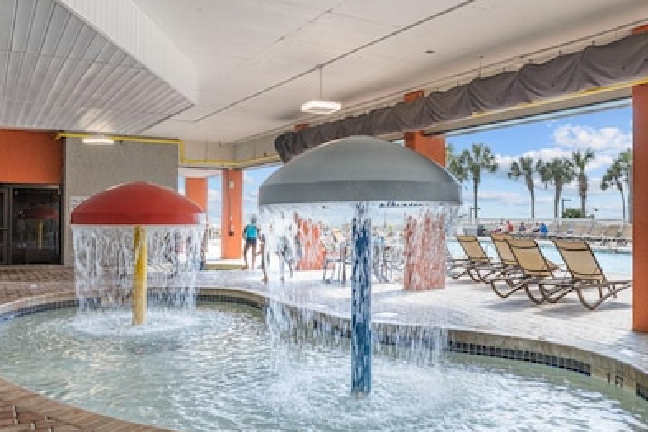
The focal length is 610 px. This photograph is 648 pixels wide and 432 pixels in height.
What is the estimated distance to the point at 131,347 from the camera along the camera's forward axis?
21.3 feet

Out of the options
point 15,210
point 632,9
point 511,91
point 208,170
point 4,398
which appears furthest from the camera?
point 208,170

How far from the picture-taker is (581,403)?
421cm

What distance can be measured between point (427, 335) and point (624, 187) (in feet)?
155

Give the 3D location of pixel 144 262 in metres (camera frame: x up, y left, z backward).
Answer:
(-0.57, 2.14, -7.64)

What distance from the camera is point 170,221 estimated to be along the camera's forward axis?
669cm

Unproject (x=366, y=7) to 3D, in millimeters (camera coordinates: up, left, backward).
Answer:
(2023, -428, -5977)

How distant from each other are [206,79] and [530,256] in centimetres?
549

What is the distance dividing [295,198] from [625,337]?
3.81 meters

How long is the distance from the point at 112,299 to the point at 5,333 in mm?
2063

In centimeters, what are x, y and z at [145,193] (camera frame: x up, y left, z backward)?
(24, 192, -696)

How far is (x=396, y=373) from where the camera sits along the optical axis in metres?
5.09

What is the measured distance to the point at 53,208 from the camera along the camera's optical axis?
1469 cm

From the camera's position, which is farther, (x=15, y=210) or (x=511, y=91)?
(x=15, y=210)

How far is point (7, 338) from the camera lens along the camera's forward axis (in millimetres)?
7120

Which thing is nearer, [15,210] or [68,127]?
[68,127]

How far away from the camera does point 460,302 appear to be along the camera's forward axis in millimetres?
8364

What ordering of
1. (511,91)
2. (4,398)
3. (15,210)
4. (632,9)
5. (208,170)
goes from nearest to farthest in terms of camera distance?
(4,398)
(632,9)
(511,91)
(15,210)
(208,170)

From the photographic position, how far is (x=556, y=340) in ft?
17.4

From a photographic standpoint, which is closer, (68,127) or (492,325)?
(492,325)

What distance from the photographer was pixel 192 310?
904 centimetres

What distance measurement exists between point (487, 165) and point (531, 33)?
48247 mm

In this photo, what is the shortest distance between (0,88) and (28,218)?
24.4 ft
